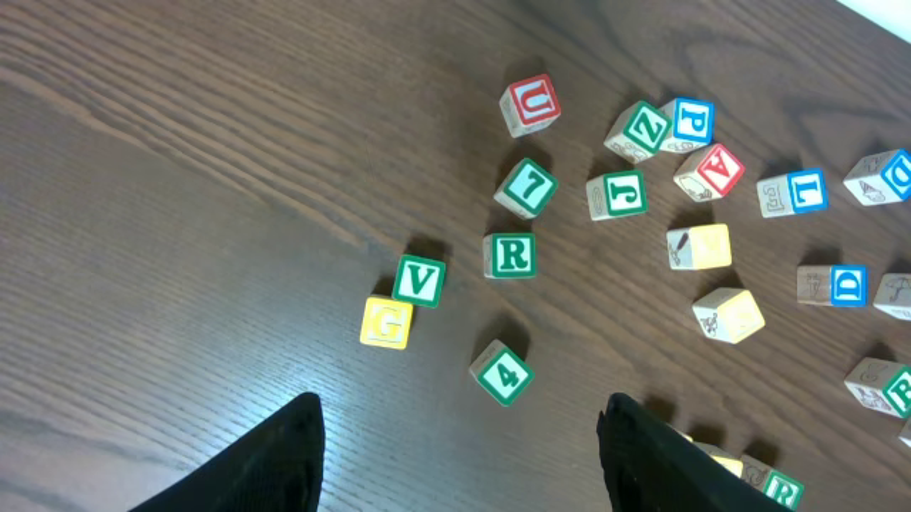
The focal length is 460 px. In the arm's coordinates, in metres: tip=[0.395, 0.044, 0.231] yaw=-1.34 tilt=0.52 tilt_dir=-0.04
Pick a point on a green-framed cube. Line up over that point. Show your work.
Green-framed cube: pixel (422, 272)
Going straight down, the gripper lands at: (407, 321)
Offset right in the image ~ 0.009 m
Offset up in the image ~ 0.033 m
Image right, in the arm's axes = (cos(yaw), sin(yaw)) = (cos(-1.34), sin(-1.34)) = (0.229, -0.973)
Image up, in the arm's axes = (-sin(yaw), cos(yaw)) = (0.973, 0.229)
Move = offset right * image right + offset up * image up = 0.009 * (0.229, -0.973) + 0.033 * (0.973, 0.229) = (0.034, -0.001) m
Goal = tip + move = (0.395, 0.044) + (0.034, -0.001) = (0.429, 0.043) m
Length of the move = sqrt(0.034**2 + (-0.001)**2) = 0.034 m
Lined up to begin with (within 0.02 m)? 0.034 >= 0.02, so no
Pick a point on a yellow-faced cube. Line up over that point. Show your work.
Yellow-faced cube: pixel (385, 327)
Going straight down, the gripper lands at: (407, 321)
Offset right in the image ~ -0.015 m
Offset up in the image ~ -0.004 m
Image right, in the arm's axes = (cos(yaw), sin(yaw)) = (cos(-1.34), sin(-1.34)) = (0.229, -0.973)
Image up, in the arm's axes = (-sin(yaw), cos(yaw)) = (0.973, 0.229)
Move = offset right * image right + offset up * image up = -0.015 * (0.229, -0.973) + (-0.004) * (0.973, 0.229) = (-0.007, 0.014) m
Goal = tip + move = (0.395, 0.044) + (-0.007, 0.014) = (0.388, 0.058) m
Length of the move = sqrt((-0.007)**2 + 0.014**2) = 0.016 m
Lined up to begin with (within 0.02 m)? 0.016 < 0.02, so yes
